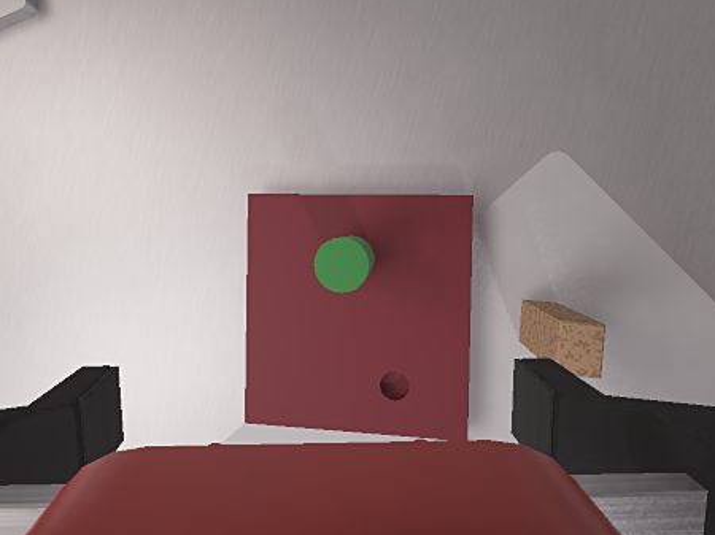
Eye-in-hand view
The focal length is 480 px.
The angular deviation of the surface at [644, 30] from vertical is 90°.
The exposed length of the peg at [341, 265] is 5 centimeters.
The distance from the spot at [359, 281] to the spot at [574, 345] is 9 centimeters.
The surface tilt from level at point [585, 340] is 0°.
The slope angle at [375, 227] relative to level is 0°.
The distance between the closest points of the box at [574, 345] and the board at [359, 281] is 3 centimeters.
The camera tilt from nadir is 6°.
